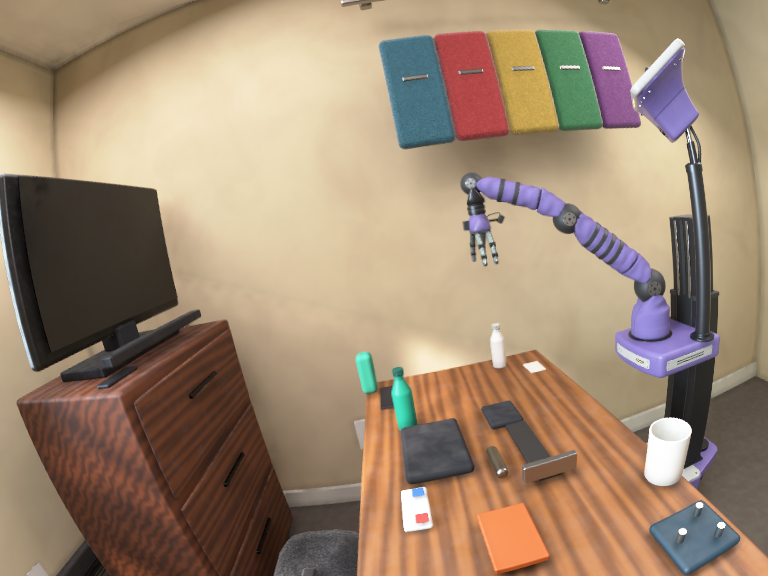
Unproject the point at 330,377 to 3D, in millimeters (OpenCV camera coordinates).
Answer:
(-246, 412, 1764)

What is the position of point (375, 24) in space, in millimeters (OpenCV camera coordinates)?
(-38, -1193, 1503)

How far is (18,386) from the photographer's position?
116.0 cm

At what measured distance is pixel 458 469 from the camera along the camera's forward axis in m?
0.856

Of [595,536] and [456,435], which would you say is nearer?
[595,536]

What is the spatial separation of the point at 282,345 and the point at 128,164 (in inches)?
46.60

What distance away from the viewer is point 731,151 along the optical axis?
1603 millimetres

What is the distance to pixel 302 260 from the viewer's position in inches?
65.94

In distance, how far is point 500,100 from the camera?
134.3 centimetres

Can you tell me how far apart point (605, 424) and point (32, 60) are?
2.993 meters

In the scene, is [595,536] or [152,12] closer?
[595,536]

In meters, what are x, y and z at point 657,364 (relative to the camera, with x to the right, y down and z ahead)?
(0.832, 0.233, 0.979)

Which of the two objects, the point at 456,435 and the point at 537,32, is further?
the point at 537,32

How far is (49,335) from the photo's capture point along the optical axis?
30.92 inches

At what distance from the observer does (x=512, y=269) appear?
1.697m

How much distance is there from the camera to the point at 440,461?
0.897 meters

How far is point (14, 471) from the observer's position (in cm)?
99.4

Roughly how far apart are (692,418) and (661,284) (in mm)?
579

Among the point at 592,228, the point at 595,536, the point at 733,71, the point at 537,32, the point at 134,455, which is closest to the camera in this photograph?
the point at 595,536

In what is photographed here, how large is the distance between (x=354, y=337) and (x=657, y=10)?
2506mm

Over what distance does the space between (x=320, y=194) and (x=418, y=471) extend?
1185 millimetres

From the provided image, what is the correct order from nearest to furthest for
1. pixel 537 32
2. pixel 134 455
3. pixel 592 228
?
pixel 134 455 < pixel 592 228 < pixel 537 32

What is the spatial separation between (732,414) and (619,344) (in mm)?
1436
